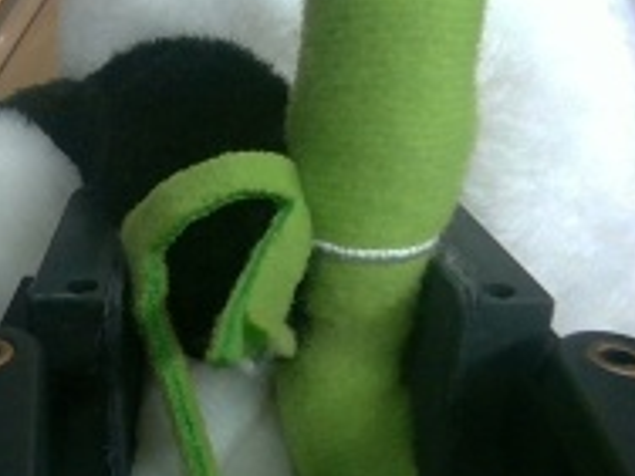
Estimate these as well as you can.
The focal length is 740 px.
### What's the distance from my viewpoint to point 609,99, in inches? Don't use digits.
Five inches

### Determine the distance from point 234,413 to point 609,99. Measure in inches. Don't use digits.
Three inches

### If you measured from the camera, would point 602,433 or point 234,413 be closer?
Point 602,433

### How far into the scene is point 390,373, counting from the camera, in inches? Don't use digits.
Three inches

### From the camera, how far is point 390,342, in inches? Don't use digits.
Three inches

